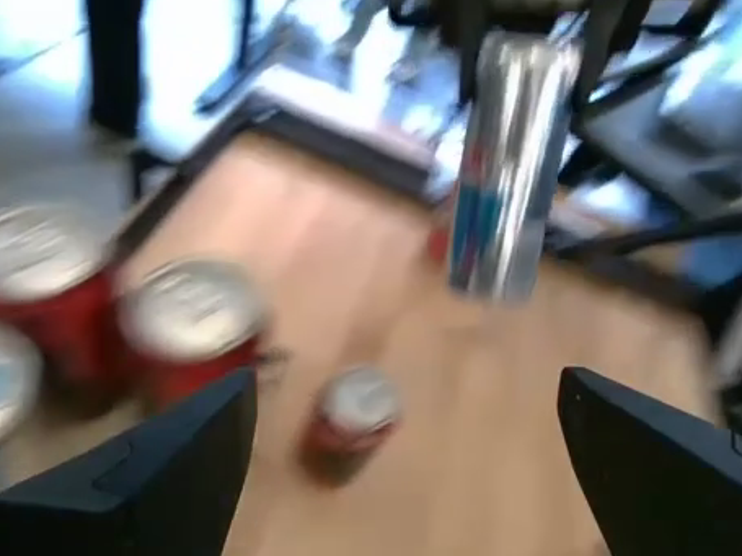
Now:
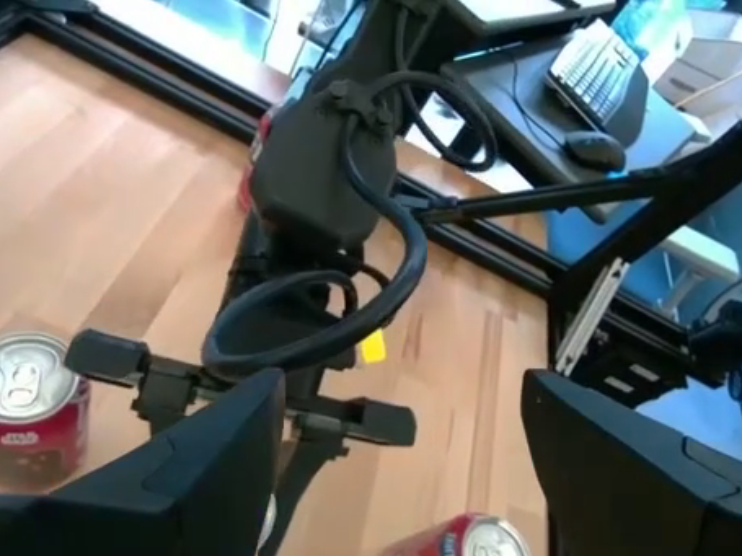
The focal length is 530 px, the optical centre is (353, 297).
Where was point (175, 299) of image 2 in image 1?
[394, 335]
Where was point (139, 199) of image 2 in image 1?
[351, 256]
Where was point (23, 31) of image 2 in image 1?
[241, 129]
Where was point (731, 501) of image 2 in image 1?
on the gripper
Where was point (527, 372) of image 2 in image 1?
on the gripper
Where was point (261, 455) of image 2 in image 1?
on the gripper
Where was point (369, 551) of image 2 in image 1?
[585, 540]
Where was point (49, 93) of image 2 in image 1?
[269, 176]
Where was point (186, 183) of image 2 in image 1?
[381, 239]
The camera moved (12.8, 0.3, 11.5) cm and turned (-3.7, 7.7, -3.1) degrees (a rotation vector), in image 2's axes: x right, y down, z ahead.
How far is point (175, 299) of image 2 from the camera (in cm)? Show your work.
In image 1: (394, 335)
Lens distortion: small
Without the rotation = (394, 335) rotated by (3.7, -7.7, 3.1) degrees = (321, 301)
Parallax in x = 321 - 175 = 146 px
Pixels from centre = 321 - 353 = -32 px
Depth = (focal length * move right - pixels from centre * move ahead) / parallax = (530 * 12.8 - (-32) * 11.5) / 146 = (6784 - (-368)) / 146 = 7152 / 146 = 49.0 cm
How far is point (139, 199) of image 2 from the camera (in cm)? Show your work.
In image 1: (351, 256)
Lens distortion: small
Without the rotation = (351, 256) rotated by (3.7, -7.7, 3.1) degrees = (282, 219)
Parallax in x = 282 - 139 = 143 px
Pixels from centre = 282 - 353 = -71 px
Depth = (focal length * move right - pixels from centre * move ahead) / parallax = (530 * 12.8 - (-71) * 11.5) / 143 = (6784 - (-816.5)) / 143 = 7600.5 / 143 = 53.2 cm
